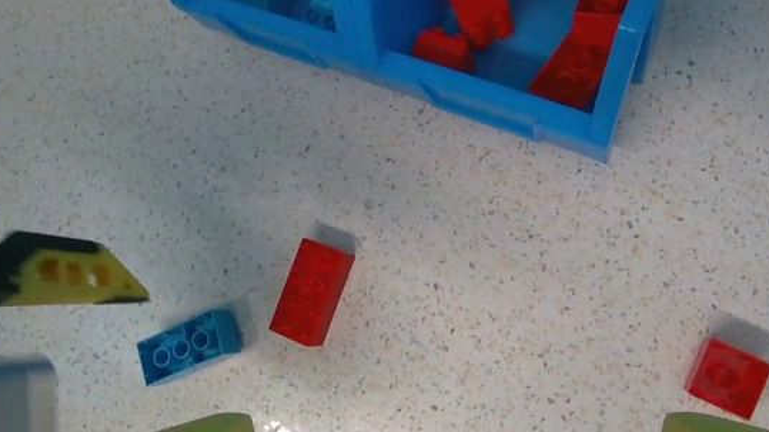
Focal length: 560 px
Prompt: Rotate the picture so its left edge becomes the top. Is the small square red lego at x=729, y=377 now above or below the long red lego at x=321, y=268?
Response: Below.

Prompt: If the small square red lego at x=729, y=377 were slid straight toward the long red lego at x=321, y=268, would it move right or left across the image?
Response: Left.

